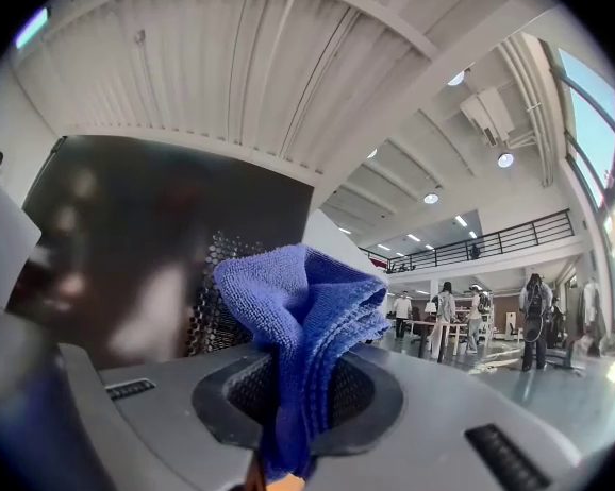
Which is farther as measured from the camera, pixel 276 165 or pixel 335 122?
pixel 276 165

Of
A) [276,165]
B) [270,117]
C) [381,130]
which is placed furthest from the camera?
[276,165]

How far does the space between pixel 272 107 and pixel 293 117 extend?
0.810 ft

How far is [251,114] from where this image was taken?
60.97 inches

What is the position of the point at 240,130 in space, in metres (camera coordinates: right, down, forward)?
(-0.839, -1.504, 1.762)

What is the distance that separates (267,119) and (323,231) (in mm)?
2828

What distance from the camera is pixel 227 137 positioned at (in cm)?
186.9

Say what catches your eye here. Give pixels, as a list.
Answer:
- perforated vent grille [208, 303]
- folded blue cloth [298, 303]

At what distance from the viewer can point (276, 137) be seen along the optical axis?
6.079ft

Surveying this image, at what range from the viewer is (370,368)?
0.195 feet

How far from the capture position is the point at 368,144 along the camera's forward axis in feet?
4.851

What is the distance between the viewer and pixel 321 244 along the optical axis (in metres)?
3.862

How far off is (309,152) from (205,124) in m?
1.444

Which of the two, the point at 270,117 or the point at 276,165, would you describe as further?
the point at 276,165

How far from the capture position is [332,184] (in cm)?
215.5

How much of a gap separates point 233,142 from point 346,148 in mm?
1527

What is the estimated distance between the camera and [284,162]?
217.4 cm

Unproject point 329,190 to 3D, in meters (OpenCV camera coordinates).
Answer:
(0.318, -0.799, 2.293)
